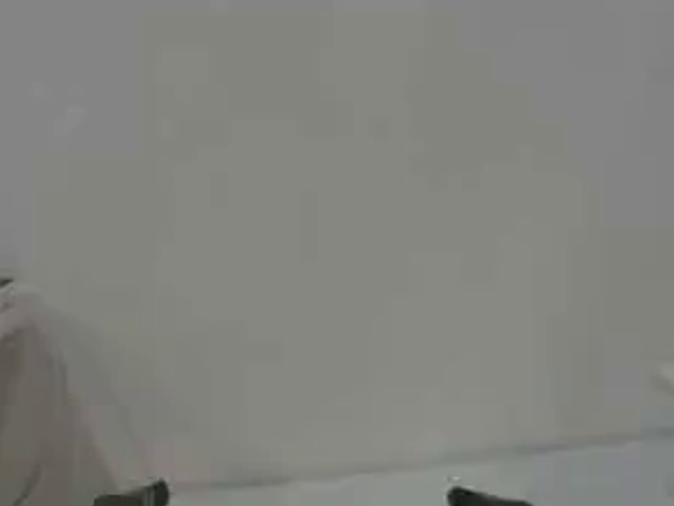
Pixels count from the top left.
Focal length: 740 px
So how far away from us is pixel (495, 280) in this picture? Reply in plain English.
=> The depth of pixel (495, 280) is 0.662 meters.
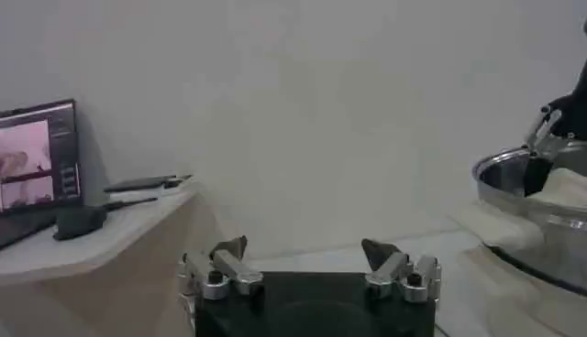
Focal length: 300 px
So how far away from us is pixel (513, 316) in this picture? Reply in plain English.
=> The depth of pixel (513, 316) is 0.336 meters.
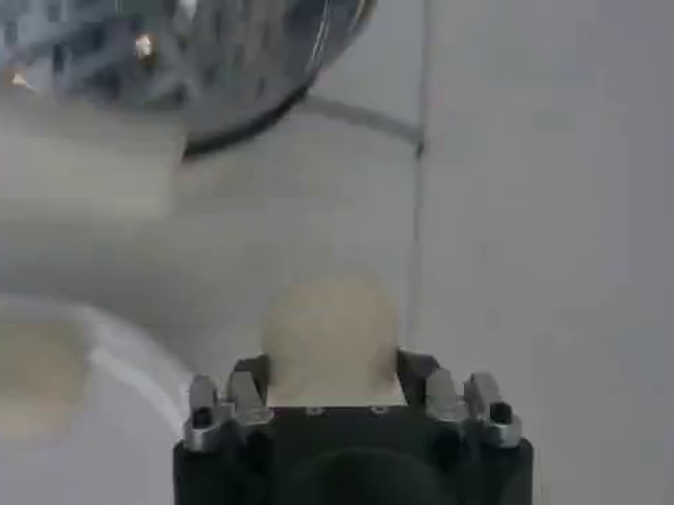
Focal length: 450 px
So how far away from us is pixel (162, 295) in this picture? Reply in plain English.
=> The depth of pixel (162, 295) is 0.376 meters.
